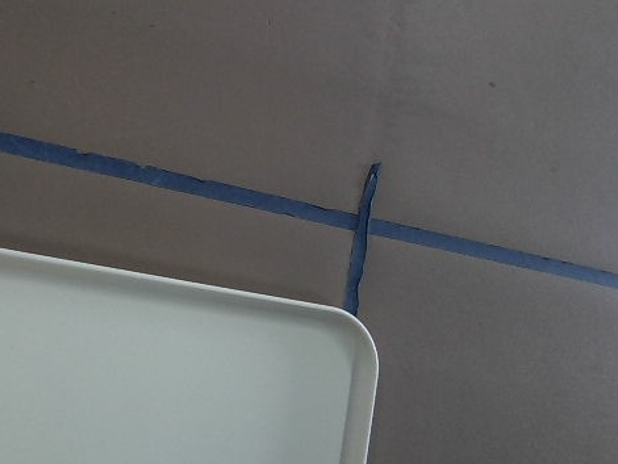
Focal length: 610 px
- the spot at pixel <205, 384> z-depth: 32.4 cm.
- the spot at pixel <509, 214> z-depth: 41.1 cm.
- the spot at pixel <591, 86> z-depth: 44.6 cm.
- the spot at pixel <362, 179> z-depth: 37.2 cm.
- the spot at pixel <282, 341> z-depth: 34.1 cm.
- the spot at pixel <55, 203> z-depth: 30.4 cm.
